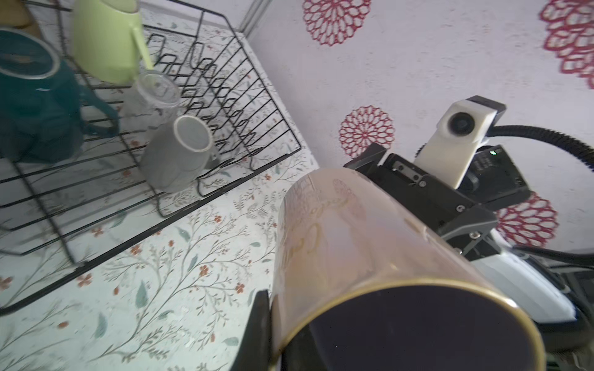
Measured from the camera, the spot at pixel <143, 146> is 33.5 cm away.
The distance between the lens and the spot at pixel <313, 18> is 64.7 cm.
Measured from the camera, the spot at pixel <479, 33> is 47.2 cm away.
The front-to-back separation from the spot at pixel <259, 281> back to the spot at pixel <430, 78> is 15.9 cm.
